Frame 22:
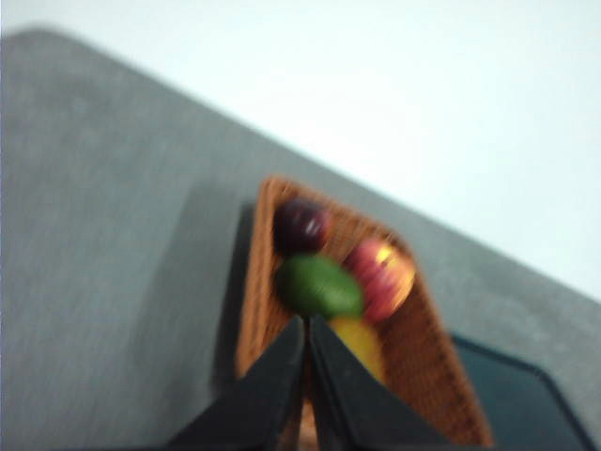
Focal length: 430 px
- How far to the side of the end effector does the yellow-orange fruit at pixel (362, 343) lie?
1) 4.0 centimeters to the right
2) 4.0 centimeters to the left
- 1) 4.0 centimeters to the right
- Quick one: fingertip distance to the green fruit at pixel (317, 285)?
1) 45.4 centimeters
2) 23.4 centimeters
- 2) 23.4 centimeters
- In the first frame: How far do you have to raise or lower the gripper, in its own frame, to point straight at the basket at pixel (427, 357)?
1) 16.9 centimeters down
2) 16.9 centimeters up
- 1) 16.9 centimeters down
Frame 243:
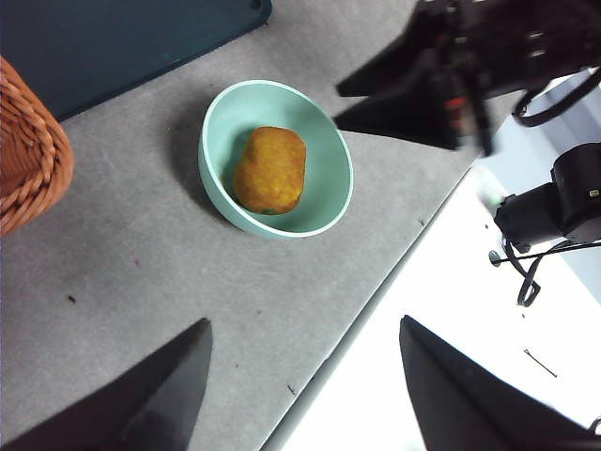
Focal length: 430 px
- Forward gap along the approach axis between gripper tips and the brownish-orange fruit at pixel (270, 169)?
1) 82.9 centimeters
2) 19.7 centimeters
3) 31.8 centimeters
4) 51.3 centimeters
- 2) 19.7 centimeters
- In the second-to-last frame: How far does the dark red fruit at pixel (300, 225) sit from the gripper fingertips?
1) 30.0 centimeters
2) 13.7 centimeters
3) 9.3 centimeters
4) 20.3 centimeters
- 1) 30.0 centimeters
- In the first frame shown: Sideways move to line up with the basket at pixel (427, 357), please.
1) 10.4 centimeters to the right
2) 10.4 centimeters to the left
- 1) 10.4 centimeters to the right
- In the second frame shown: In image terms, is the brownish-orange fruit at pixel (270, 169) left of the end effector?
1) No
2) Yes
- 2) Yes
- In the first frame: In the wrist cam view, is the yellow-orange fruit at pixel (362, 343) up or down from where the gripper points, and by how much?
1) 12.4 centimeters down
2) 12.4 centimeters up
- 1) 12.4 centimeters down
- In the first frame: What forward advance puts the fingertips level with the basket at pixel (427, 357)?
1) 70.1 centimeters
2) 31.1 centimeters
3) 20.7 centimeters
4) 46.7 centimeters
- 3) 20.7 centimeters
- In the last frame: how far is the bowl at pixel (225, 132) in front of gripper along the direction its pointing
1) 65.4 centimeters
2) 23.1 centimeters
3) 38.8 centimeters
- 2) 23.1 centimeters
